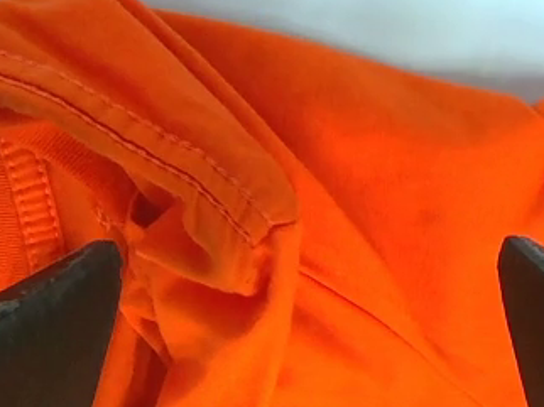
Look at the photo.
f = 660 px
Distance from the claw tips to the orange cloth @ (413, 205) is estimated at 69 mm.
